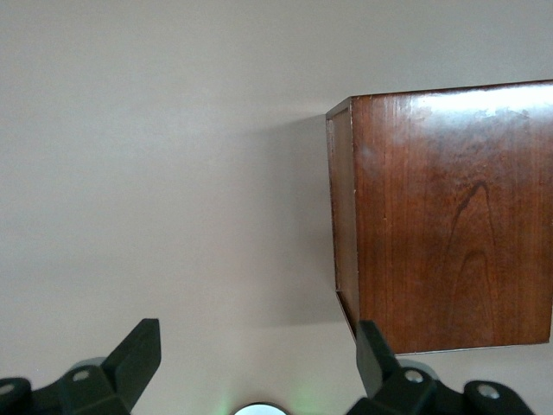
### Where in the image do you see the box, and how far from the camera (in cm)?
[449, 217], 42.1 cm

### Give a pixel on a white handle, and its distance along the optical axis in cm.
I don't see any white handle in this image.

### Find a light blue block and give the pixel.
This photo doesn't show any light blue block.

